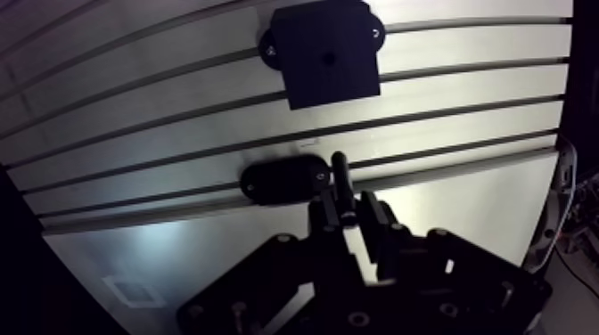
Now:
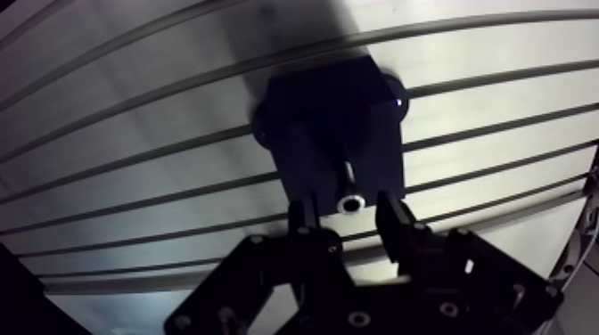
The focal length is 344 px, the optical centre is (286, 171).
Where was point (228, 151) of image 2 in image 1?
[236, 71]
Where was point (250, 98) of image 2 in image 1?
[258, 25]
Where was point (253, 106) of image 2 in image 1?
[260, 32]
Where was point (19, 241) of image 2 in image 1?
[25, 174]
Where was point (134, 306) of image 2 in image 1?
[128, 245]
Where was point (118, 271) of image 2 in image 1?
[119, 204]
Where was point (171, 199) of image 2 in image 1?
[180, 119]
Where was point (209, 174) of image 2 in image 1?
[218, 93]
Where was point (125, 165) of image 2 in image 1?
[144, 84]
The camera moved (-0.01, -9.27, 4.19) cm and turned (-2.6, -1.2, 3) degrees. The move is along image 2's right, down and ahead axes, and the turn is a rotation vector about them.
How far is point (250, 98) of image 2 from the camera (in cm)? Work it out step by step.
Match in image 1: (258, 25)
Lens distortion: too large to triangulate
Estimated depth ~ 24.5 cm
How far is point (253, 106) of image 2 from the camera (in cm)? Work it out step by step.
Match in image 1: (260, 32)
Lens distortion: too large to triangulate
Estimated depth ~ 24.9 cm
